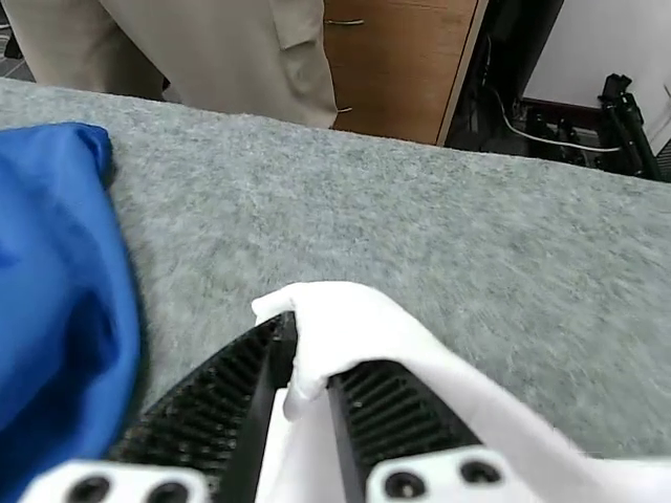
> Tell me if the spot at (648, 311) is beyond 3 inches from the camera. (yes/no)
yes
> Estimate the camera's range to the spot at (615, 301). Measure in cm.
Estimated at 20.9 centimeters.
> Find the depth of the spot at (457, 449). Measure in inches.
It's about 3.3 inches away.
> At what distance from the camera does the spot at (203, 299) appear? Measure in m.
I'd say 0.224 meters.
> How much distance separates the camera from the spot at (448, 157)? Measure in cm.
Estimated at 27.6 centimeters.
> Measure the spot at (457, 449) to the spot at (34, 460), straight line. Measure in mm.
Looks like 155 millimeters.
